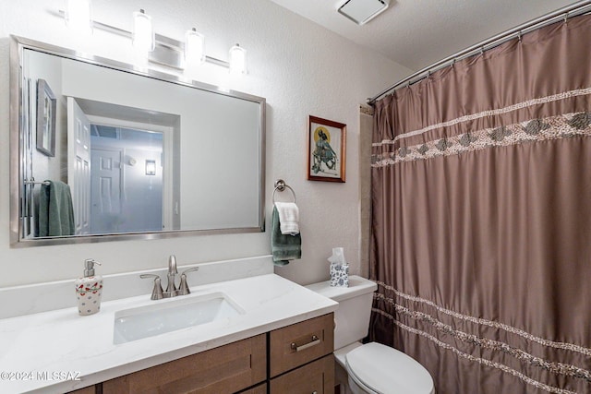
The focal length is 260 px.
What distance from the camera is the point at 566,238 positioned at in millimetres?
1045

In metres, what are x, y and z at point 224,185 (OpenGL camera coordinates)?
(-0.37, 0.06, -1.34)

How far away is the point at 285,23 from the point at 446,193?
1.37 metres

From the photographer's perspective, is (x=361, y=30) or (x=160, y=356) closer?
(x=160, y=356)

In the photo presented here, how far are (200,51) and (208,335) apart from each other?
46.9 inches

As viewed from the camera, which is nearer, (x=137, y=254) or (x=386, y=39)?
(x=137, y=254)

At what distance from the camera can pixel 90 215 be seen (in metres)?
1.02

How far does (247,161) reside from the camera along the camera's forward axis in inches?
55.1

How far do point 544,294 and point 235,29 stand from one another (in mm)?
1905

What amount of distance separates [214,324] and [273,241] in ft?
2.00

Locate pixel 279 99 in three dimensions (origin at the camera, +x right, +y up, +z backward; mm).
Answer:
(-95, 575, -1503)

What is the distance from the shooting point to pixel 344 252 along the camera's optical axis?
181cm

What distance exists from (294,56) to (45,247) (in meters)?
1.52

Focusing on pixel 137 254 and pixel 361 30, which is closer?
pixel 137 254

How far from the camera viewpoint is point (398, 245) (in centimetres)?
171

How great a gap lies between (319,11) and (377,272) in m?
1.77

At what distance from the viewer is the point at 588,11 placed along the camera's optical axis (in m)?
0.99

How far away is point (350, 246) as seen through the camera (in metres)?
1.84

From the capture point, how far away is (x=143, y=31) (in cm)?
106

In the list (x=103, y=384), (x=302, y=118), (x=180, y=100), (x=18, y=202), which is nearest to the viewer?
(x=103, y=384)

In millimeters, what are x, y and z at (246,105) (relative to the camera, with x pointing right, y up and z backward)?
(-268, 497, -1390)

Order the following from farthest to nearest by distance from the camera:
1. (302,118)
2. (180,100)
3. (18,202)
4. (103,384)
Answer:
1. (302,118)
2. (180,100)
3. (18,202)
4. (103,384)

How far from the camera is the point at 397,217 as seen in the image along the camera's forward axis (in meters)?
1.73
